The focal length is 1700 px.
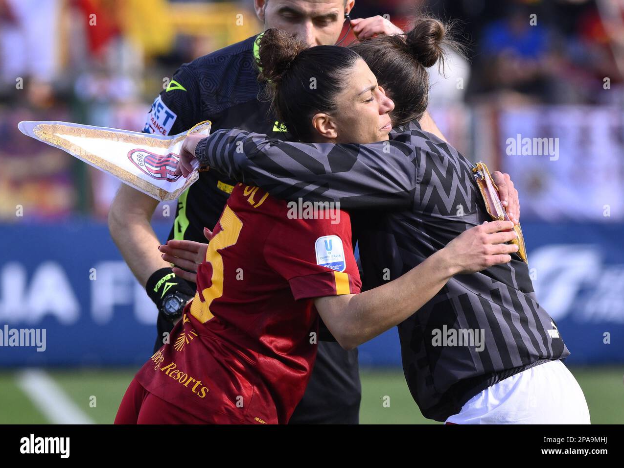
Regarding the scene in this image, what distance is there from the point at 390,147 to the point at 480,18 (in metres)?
18.0

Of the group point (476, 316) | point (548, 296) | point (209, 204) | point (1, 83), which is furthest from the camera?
point (1, 83)

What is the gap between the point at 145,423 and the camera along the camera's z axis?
5.58 m

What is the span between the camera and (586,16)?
75.9 feet

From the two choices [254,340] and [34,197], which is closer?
[254,340]

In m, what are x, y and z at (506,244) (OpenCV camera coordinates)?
(0.65, 0.03, 5.64)

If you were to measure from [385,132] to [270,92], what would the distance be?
88 centimetres

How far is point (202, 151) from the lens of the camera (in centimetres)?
582

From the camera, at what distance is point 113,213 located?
7.55 metres

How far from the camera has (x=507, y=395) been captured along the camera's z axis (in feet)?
17.8

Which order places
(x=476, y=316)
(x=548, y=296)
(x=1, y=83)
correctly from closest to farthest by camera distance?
(x=476, y=316), (x=548, y=296), (x=1, y=83)

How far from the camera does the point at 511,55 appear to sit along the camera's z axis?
71.7ft

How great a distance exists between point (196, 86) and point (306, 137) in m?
1.51

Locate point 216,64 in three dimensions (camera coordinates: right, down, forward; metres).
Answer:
(-0.42, -0.73, 7.36)

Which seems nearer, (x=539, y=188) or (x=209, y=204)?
(x=209, y=204)

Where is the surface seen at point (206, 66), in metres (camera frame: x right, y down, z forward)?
(-0.45, -0.72, 7.33)

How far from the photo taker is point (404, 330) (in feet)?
19.0

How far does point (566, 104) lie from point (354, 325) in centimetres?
1587

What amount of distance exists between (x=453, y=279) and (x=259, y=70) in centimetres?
201

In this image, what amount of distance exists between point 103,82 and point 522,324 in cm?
1437

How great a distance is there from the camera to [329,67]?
556cm

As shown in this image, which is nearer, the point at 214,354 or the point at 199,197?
the point at 214,354
